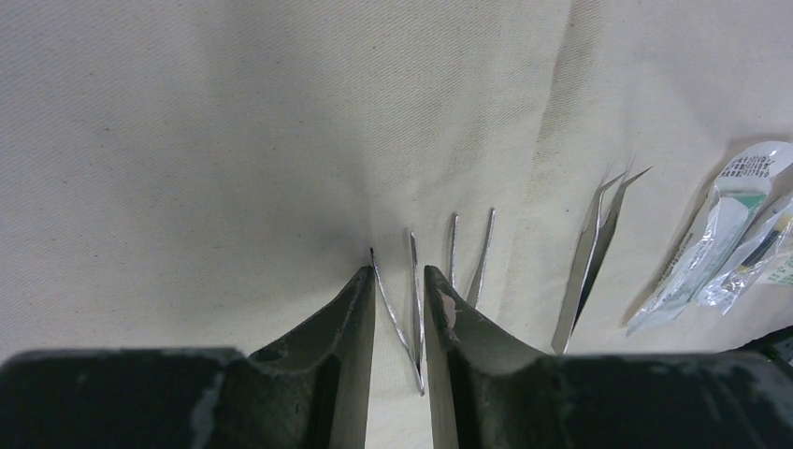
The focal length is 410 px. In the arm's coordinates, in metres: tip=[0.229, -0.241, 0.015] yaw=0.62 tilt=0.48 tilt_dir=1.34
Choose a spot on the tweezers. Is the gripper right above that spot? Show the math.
Tweezers: pixel (596, 236)
Where the gripper would land: (394, 270)
Offset right in the picture ~ 0.097 m
Offset up in the picture ~ -0.008 m (measured parallel to the ground, though from here the point appears above the landing spot)
Picture right, in the arm's axes = (cos(yaw), sin(yaw)) = (cos(0.62), sin(0.62)) = (0.814, 0.581)
Picture up, in the arm's axes = (-sin(yaw), cos(yaw)) = (-0.581, 0.814)
Move = offset right * picture right + offset up * picture up = 0.097 * (0.814, 0.581) + (-0.008) * (-0.581, 0.814) = (0.084, 0.050) m
Goal = tip + move = (0.229, -0.241) + (0.084, 0.050) = (0.313, -0.191) m
Distance to move = sqrt(0.084**2 + 0.050**2) = 0.098 m
Lined up (within 0.02 m)? 0.098 >= 0.02, so no
